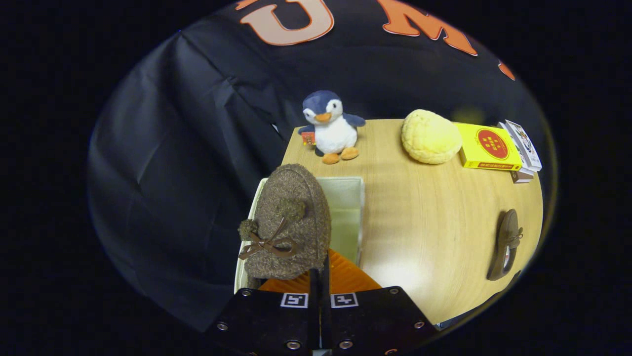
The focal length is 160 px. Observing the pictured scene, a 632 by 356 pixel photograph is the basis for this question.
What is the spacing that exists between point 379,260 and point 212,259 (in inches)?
26.79

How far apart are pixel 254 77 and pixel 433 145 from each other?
78.3 centimetres

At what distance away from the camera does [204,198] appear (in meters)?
0.583

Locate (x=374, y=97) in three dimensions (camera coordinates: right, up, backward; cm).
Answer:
(20.6, 38.3, -51.1)

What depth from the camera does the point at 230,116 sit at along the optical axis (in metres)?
0.621

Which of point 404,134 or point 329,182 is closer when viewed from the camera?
point 329,182

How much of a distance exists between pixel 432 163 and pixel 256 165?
2.738 feet

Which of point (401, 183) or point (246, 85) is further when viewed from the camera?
point (246, 85)

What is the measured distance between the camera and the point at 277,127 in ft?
2.638

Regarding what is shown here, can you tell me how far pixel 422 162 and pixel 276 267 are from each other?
45.4cm

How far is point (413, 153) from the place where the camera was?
35.8 cm

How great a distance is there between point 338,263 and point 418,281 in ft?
1.000

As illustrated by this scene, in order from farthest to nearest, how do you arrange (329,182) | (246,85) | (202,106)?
(246,85) → (202,106) → (329,182)

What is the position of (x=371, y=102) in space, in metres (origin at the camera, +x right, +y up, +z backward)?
(0.198, 0.371, -0.538)

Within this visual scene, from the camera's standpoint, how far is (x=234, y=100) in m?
0.593

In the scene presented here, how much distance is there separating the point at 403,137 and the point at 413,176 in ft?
0.401

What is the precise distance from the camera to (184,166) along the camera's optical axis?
49.0 centimetres

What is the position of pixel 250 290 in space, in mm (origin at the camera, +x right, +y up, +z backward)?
(-39, -67, -65)

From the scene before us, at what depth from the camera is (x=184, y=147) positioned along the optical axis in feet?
1.601

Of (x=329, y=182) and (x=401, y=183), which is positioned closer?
(x=329, y=182)

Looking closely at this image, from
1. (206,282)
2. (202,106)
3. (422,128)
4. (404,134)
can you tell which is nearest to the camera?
(422,128)

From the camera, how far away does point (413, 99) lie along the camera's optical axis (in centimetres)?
44.4

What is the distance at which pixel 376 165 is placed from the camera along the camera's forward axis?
0.438 metres
